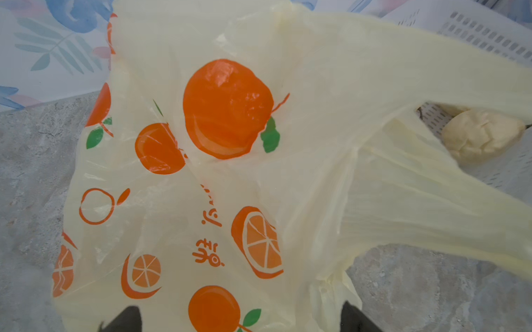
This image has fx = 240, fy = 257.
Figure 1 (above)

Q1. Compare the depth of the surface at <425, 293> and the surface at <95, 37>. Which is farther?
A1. Out of the surface at <425, 293> and the surface at <95, 37>, the one further from the camera is the surface at <95, 37>.

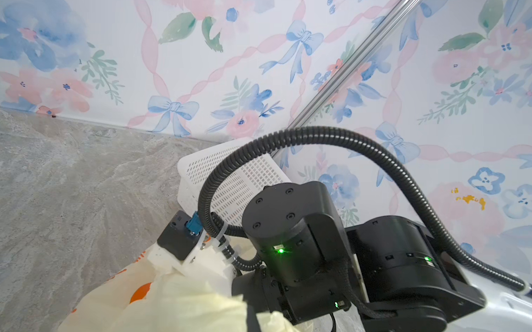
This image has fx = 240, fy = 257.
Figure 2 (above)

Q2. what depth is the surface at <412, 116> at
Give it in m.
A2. The distance between the camera and the surface at <412, 116> comes out to 0.761m.

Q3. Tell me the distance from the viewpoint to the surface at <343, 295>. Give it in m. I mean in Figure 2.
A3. The surface at <343, 295> appears at a camera distance of 0.183m.

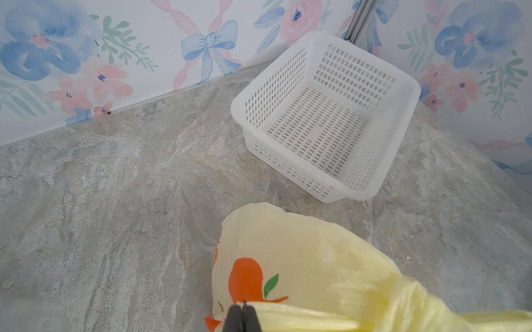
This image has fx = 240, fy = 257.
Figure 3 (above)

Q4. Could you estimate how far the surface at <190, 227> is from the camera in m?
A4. The distance between the lens and the surface at <190, 227> is 0.377m.

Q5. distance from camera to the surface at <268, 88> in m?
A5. The distance between the camera and the surface at <268, 88> comes out to 0.480m.

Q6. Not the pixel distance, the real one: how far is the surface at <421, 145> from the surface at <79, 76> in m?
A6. The segment joining the surface at <421, 145> and the surface at <79, 76> has a length of 0.735m.

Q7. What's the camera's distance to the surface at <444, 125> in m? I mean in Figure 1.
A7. The distance between the camera and the surface at <444, 125> comes out to 0.426m.

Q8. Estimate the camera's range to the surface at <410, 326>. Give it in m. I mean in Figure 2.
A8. The surface at <410, 326> lies at roughly 0.176m from the camera.

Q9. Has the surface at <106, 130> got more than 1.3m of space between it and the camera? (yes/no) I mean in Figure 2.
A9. No.

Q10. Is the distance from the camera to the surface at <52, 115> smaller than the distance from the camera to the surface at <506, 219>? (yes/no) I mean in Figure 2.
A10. Yes.

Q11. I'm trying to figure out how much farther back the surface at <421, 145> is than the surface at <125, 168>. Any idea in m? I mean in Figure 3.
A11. The surface at <421, 145> is farther from the camera than the surface at <125, 168> by 0.188m.

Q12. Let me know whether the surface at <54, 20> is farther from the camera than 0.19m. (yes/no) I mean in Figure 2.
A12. Yes.

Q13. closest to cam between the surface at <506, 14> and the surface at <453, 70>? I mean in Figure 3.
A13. Depth-wise, of the surface at <506, 14> and the surface at <453, 70>, the nearer is the surface at <506, 14>.

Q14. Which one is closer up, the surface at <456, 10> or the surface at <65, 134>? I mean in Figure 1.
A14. Between the surface at <65, 134> and the surface at <456, 10>, the nearer to the camera turns out to be the surface at <65, 134>.

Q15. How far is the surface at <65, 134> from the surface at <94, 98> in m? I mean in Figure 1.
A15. The surface at <94, 98> lies at a distance from the surface at <65, 134> of about 0.076m.

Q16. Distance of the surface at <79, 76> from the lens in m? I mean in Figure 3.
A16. The scene depth at the surface at <79, 76> is 0.412m.

